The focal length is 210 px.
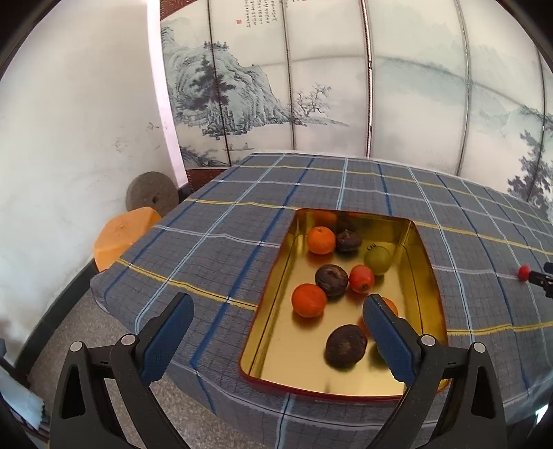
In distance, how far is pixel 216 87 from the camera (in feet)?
3.685

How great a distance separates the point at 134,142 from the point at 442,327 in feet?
5.910

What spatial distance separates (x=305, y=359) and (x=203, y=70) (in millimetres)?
1598

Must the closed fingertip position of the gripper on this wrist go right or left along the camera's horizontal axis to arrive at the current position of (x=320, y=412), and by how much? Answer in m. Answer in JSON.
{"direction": "right", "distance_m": 0.038}

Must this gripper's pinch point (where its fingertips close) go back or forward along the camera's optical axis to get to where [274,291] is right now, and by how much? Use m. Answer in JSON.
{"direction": "forward", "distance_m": 0.101}

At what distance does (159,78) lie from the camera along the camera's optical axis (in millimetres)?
1146

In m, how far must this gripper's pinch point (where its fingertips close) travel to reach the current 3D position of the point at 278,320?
0.107

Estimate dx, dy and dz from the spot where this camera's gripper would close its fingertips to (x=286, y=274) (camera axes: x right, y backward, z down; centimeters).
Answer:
(1.2, -13.9, 1.6)

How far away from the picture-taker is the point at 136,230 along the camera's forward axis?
688 mm

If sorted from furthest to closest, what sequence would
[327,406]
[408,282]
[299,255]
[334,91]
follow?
[334,91]
[299,255]
[408,282]
[327,406]

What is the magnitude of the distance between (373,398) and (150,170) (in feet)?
5.967

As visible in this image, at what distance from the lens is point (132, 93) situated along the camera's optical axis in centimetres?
103.4

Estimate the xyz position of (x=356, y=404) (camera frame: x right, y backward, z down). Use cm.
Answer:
(7.0, -13.4, 15.2)

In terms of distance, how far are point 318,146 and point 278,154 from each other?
1.692 feet

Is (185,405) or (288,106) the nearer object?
(185,405)

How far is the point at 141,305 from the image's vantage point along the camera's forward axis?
0.239 meters

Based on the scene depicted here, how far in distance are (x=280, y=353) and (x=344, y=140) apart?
1.043m

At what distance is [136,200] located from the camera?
128.7 centimetres

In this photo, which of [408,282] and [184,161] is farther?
[184,161]

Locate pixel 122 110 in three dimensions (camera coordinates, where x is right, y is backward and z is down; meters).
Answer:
(-1.104, -1.020, -0.887)

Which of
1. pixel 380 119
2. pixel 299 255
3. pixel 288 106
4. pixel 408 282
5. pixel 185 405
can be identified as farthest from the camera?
pixel 288 106

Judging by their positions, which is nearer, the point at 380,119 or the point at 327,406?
the point at 327,406

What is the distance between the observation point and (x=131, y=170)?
1.268 m

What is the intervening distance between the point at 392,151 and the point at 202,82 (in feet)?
4.185

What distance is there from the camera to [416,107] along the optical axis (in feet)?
2.209

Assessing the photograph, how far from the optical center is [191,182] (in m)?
1.730

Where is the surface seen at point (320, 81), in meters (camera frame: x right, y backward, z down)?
(0.220, -0.867, -0.782)
